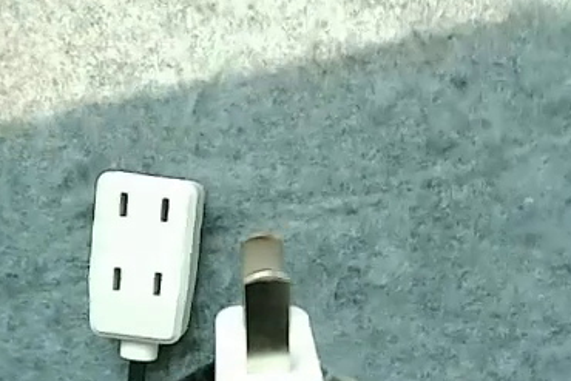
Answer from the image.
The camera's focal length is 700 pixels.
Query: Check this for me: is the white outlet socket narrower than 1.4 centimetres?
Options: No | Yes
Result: No
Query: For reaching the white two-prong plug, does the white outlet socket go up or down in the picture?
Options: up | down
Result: down
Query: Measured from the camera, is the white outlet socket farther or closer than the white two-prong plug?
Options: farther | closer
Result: farther
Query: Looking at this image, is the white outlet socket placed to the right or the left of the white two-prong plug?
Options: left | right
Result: left
